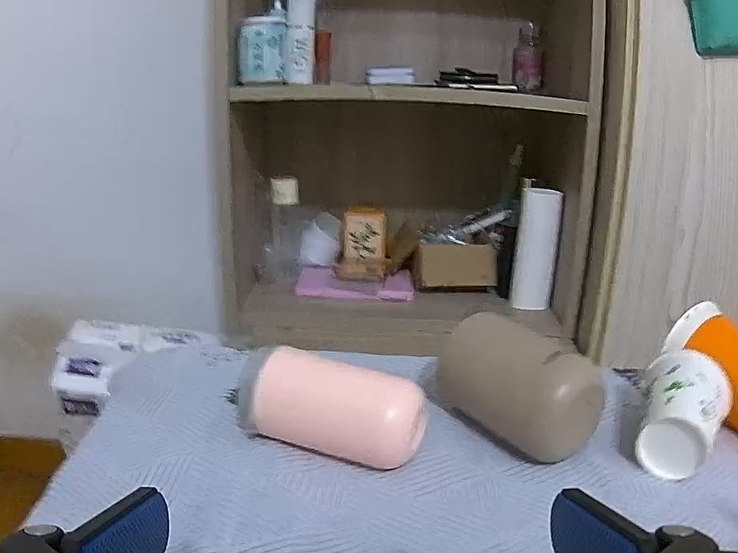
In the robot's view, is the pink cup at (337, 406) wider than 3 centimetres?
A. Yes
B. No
A. Yes

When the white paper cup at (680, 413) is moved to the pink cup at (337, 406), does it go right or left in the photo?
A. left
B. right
A. left

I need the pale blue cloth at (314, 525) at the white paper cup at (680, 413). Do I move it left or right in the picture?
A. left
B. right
B. right

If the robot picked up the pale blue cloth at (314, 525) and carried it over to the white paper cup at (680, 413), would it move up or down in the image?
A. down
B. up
B. up

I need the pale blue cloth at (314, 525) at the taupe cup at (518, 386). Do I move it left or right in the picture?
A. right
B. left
A. right

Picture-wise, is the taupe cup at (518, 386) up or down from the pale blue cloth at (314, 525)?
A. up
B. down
A. up

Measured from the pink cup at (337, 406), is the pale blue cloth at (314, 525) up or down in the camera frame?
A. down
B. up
A. down

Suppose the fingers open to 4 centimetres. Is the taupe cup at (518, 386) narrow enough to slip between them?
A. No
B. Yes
A. No

